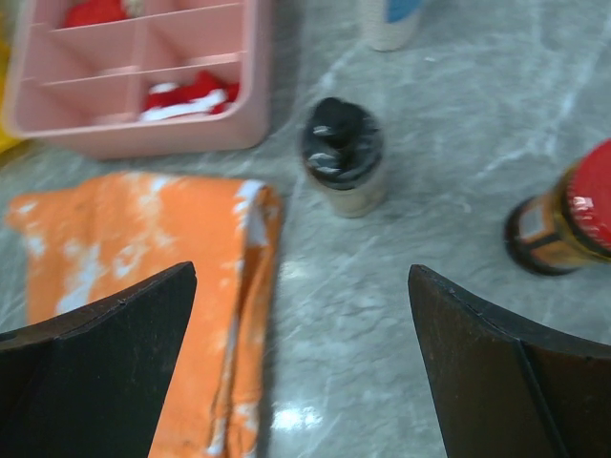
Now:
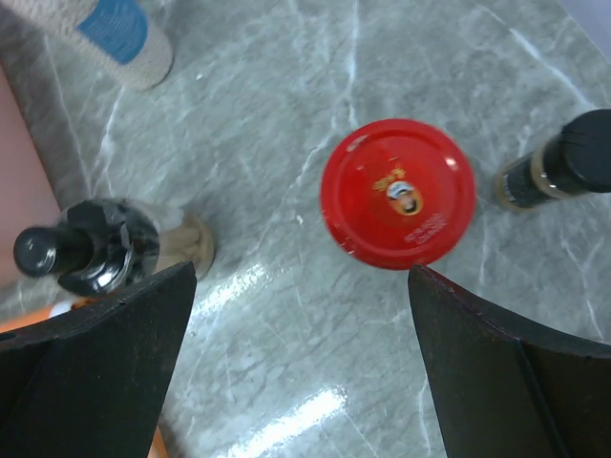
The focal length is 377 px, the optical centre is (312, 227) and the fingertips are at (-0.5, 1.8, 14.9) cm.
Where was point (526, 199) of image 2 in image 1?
out of view
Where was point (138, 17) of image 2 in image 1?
out of view
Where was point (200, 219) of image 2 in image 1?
[383, 170]
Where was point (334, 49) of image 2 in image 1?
[557, 83]
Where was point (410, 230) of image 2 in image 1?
out of view
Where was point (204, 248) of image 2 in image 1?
[378, 195]
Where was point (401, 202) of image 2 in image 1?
out of view
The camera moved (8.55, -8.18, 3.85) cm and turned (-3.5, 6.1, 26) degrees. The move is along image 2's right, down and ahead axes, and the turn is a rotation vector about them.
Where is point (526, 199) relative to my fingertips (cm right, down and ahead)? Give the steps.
Match in image 1: out of view, so can't triangulate
Estimated depth: about 24.3 cm
Right of the camera = (x - centre x) * depth / focal length = (526 - 312) * 24.3 / 377 = 13.8 cm
Down from the camera = (y - centre y) * depth / focal length = (199 - 227) * 24.3 / 377 = -1.8 cm
From the fingertips = (right, down, depth) - fingertips = (13.8, -1.8, 24.3) - (-0.5, 1.8, 14.9) = (14.3, -3.6, 9.4) cm
Is that point where the fingertips would close? no
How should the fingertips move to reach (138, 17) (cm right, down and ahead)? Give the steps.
Match in image 1: out of view, so can't triangulate
Estimated depth: about 27.3 cm
Right of the camera: about -12.8 cm
Down from the camera: about -15.4 cm
From the fingertips = (right, down, depth) - fingertips = (-12.8, -15.4, 27.3) - (-0.5, 1.8, 14.9) = (-12.3, -17.2, 12.4) cm
Is that point where the fingertips would close? no
